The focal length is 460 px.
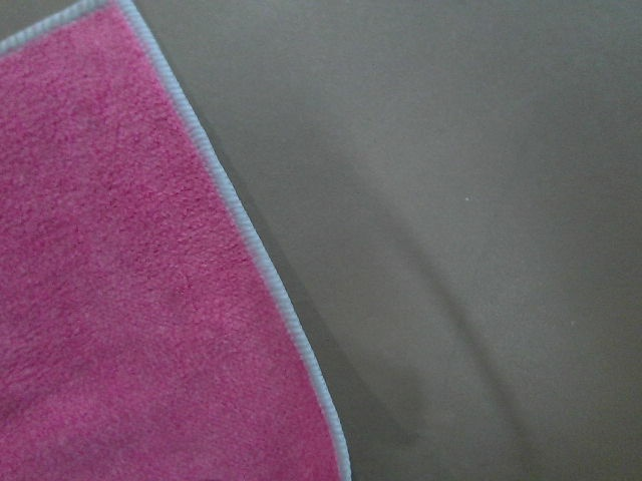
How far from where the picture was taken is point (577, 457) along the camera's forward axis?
191mm

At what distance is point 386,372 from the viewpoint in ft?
0.624

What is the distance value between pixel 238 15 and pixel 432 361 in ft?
0.532

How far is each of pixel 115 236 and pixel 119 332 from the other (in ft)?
0.127

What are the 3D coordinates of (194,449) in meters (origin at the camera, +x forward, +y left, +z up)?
(0.188, 0.052, -0.085)

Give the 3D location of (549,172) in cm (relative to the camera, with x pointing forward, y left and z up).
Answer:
(19.0, -9.3, 2.7)

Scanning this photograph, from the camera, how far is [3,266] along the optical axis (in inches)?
7.37

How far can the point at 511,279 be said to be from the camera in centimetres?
19.0

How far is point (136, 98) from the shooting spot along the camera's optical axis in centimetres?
18.7

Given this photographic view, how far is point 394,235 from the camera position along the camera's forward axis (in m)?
0.190

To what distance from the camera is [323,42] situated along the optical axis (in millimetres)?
189

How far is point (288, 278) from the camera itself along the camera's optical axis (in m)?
0.190

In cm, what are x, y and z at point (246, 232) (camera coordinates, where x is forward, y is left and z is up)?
(18.7, 3.1, 0.2)

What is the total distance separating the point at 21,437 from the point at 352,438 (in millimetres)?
134

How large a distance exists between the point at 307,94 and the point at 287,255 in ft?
0.217

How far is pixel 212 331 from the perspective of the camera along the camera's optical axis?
7.38 inches

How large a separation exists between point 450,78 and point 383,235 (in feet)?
0.229

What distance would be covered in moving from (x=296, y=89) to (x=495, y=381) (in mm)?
145
